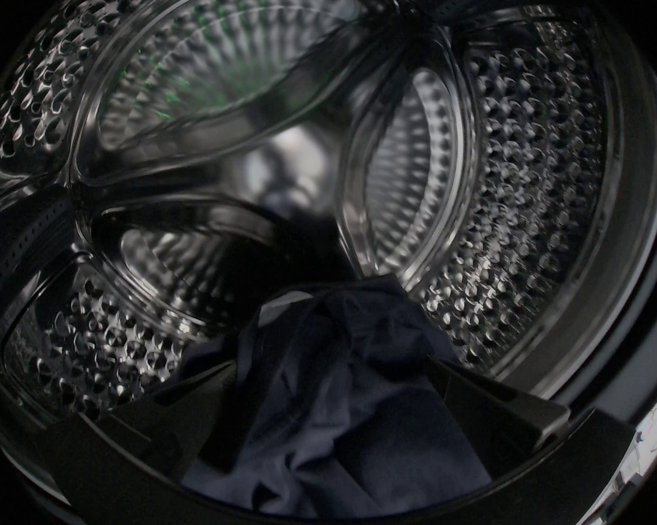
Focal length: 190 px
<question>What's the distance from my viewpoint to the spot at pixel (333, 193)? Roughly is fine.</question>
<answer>About 16cm.</answer>
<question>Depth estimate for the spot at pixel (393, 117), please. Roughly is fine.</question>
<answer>About 15cm.</answer>
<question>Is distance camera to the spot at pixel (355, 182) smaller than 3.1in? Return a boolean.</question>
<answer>False</answer>
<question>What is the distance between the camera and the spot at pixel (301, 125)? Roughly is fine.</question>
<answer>About 13cm.</answer>
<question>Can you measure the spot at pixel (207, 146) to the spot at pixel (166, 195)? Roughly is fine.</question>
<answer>About 6cm.</answer>
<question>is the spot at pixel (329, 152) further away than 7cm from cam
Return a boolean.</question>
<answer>True</answer>
